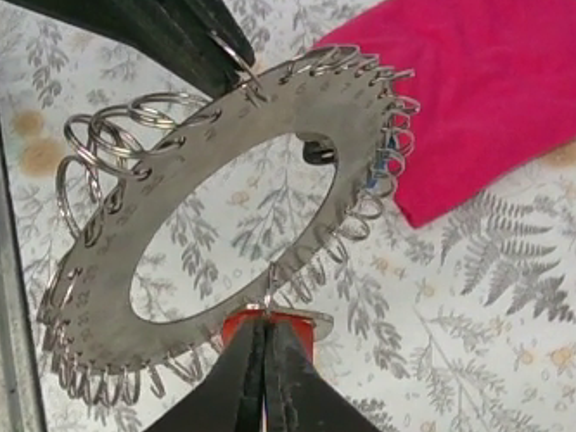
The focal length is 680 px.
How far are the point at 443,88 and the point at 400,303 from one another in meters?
0.201

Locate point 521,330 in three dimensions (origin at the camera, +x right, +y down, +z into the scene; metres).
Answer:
(0.179, 0.088, 0.519)

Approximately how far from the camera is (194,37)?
0.156m

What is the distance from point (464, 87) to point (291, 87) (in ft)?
1.509

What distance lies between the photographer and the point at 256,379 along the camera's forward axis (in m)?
0.107

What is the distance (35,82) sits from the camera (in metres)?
0.623

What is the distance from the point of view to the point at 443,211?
56.0 centimetres

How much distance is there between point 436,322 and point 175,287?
0.669ft

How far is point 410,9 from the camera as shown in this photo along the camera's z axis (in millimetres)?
660

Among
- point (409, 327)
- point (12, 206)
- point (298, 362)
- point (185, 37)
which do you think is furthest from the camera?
point (12, 206)

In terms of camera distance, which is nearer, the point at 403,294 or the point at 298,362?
the point at 298,362

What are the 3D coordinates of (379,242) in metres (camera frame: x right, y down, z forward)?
(0.074, 0.022, 0.552)

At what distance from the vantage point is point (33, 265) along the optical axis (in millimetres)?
532

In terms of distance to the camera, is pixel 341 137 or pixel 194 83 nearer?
pixel 194 83

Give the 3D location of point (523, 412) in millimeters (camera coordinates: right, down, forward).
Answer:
(171, 143, 488)

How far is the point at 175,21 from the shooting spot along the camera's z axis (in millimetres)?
153

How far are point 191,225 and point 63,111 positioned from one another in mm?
167

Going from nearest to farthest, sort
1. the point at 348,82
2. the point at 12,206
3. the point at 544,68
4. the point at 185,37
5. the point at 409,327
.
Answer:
the point at 185,37, the point at 348,82, the point at 409,327, the point at 12,206, the point at 544,68

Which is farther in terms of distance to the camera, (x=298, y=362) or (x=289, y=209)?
(x=289, y=209)

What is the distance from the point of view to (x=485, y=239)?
0.557 meters

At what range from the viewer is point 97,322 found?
0.197 m

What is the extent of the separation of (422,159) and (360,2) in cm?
20.6

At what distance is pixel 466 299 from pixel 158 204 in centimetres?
39.8
